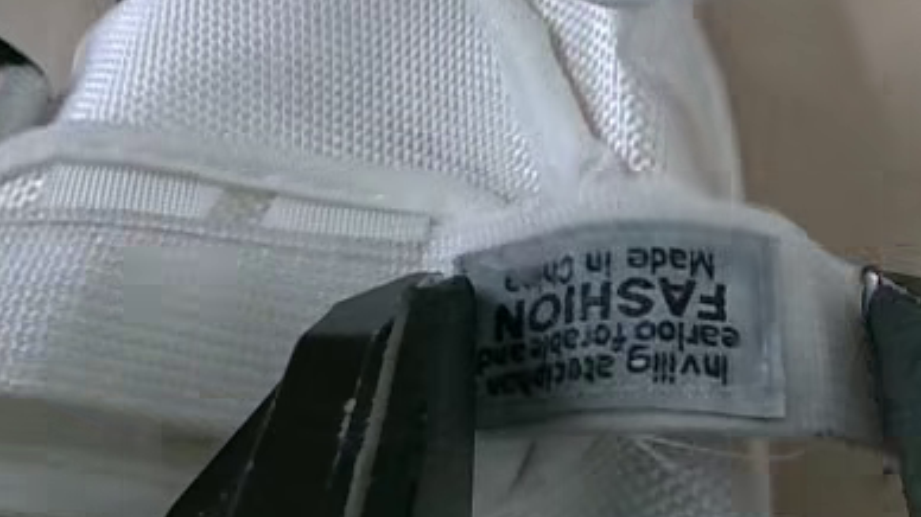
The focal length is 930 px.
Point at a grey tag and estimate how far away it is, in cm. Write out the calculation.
Pixel: (604, 316)
Endpoints: (618, 226), (624, 411)
Apparent size = √((624 - 618)² + (411 - 226)²) = 185 px
Actual size ≈ 1.8 cm
Distance = focal length × actual size / apparent size = 930 × 1.8 / 185 = 9.0 cm
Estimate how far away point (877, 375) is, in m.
0.090
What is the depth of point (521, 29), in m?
0.119
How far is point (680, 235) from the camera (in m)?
0.090
